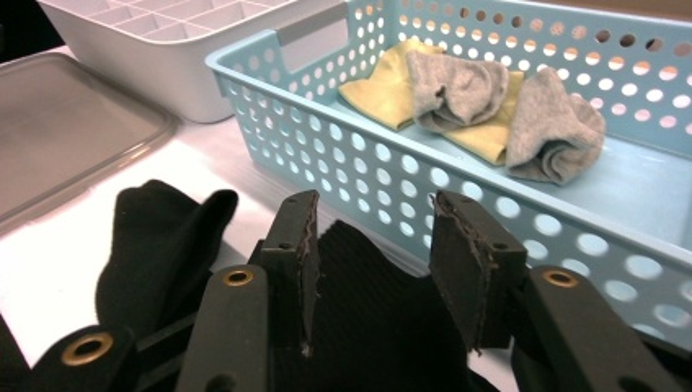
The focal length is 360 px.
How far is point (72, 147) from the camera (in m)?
0.31
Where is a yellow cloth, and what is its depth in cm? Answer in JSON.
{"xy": [377, 93], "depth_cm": 32.7}
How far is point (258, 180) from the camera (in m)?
0.27
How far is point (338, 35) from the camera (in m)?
0.33
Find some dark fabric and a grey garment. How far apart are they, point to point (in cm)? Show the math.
Dark fabric: pixel (167, 227), depth ≈ 20.7 cm
Grey garment: pixel (558, 124), depth ≈ 22.2 cm
Difference across the image ≈ 24.7 cm
Depth difference = 22.2 − 20.7 = 1.5 cm
Distance = √(difference across the image² + depth difference²) = √(24.7² + 1.5²) = 24.7 cm
